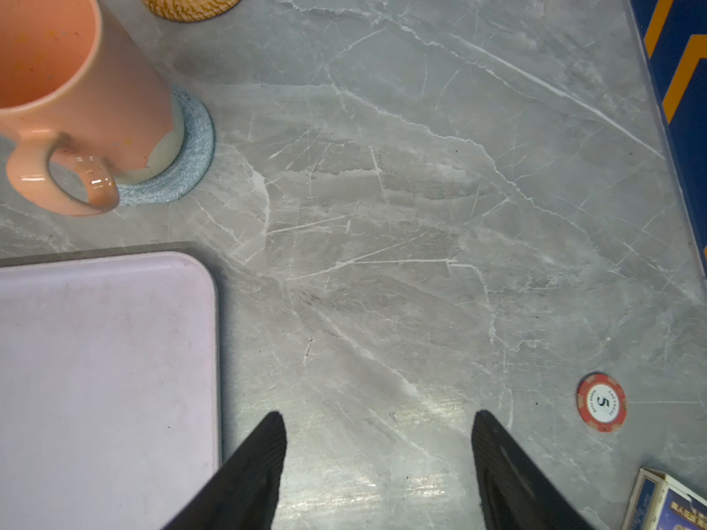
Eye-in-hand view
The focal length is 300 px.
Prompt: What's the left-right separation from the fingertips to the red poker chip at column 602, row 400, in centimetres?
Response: 17.7 cm right

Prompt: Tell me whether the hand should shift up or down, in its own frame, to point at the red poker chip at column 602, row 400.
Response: down

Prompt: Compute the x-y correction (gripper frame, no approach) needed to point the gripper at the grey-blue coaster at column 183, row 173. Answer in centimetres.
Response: 15.3 cm left / 3.5 cm up

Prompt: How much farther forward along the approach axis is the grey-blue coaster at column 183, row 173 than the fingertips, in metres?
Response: about 0.182 m

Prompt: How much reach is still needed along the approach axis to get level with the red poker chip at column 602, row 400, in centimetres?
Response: about 9.7 cm

